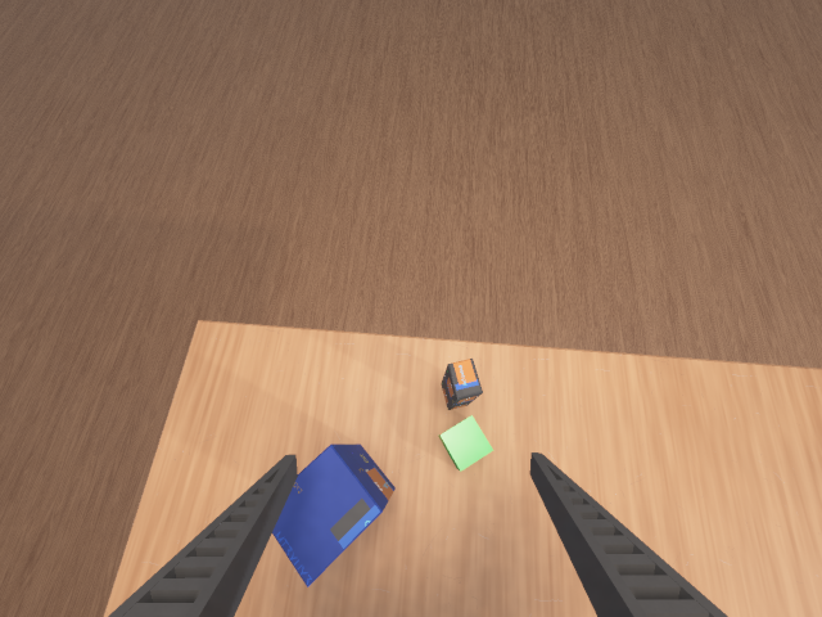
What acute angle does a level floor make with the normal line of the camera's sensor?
~69 deg.

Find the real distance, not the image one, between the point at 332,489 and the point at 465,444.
~0.112 m.

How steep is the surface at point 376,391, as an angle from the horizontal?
~0 deg.

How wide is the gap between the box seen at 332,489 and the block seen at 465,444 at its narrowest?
~0.049 m.

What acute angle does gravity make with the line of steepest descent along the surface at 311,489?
~90 deg.

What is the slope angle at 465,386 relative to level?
~0 deg.

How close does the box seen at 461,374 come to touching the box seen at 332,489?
~0.072 m.

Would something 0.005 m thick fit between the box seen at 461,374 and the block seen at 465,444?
Yes.

